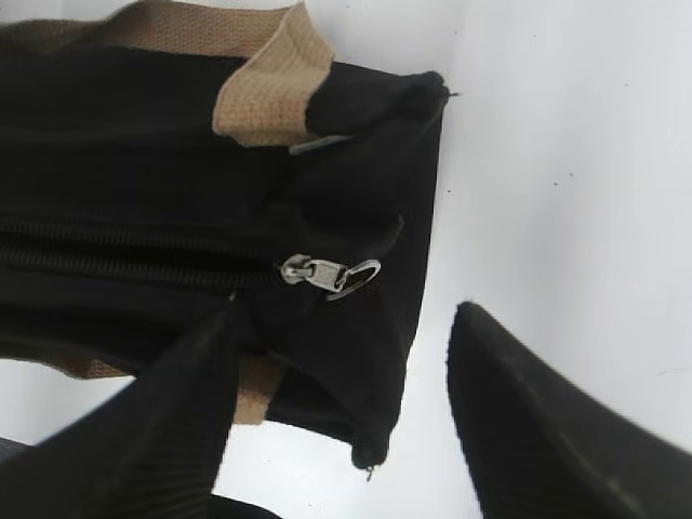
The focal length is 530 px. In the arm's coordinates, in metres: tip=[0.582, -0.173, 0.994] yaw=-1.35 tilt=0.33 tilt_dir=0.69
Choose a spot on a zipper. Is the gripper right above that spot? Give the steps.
Zipper: pixel (330, 273)
Where the gripper would land: (366, 291)
Offset right in the image: about -0.009 m
Offset up in the image: about 0.010 m
Image right, in the arm's axes = (cos(yaw), sin(yaw)) = (cos(-1.35), sin(-1.35)) = (0.219, -0.976)
Image up, in the arm's axes = (-sin(yaw), cos(yaw)) = (0.976, 0.219)
Move = offset right * image right + offset up * image up = -0.009 * (0.219, -0.976) + 0.010 * (0.976, 0.219) = (0.008, 0.011) m
Target = tip + move = (0.582, -0.173) + (0.008, 0.011) = (0.590, -0.162) m
Length of the move = sqrt(0.008^2 + 0.011^2) = 0.014 m
Lined up (within 0.02 m)? 0.014 < 0.02, so yes
